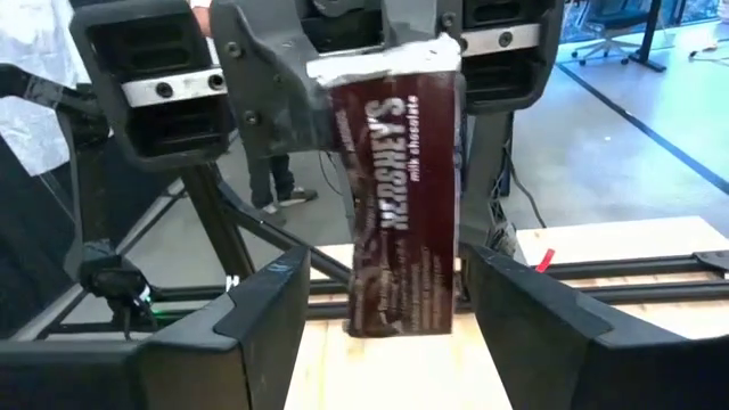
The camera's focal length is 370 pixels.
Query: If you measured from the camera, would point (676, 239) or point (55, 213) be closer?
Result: Point (676, 239)
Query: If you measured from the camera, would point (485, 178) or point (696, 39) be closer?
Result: Point (485, 178)
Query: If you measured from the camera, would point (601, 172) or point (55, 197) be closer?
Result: Point (55, 197)
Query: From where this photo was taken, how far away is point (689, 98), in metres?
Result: 2.95m
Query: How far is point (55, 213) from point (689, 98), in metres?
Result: 4.48m
